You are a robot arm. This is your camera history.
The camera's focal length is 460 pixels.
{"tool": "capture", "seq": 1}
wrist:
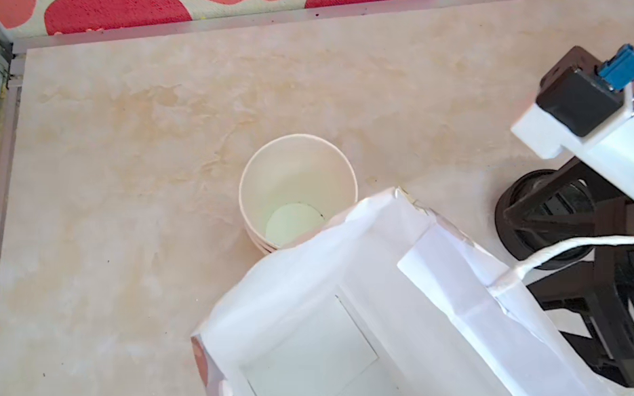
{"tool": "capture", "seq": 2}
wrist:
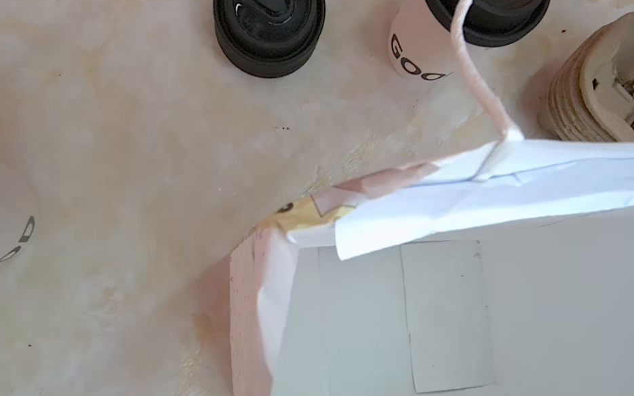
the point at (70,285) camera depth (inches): 13.0
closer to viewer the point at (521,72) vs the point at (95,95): point at (95,95)
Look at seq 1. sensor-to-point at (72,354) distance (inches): 16.5
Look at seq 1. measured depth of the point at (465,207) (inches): 19.6
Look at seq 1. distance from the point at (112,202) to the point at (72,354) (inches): 5.7
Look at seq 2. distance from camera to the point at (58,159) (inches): 13.4
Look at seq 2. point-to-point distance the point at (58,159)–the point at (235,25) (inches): 6.6
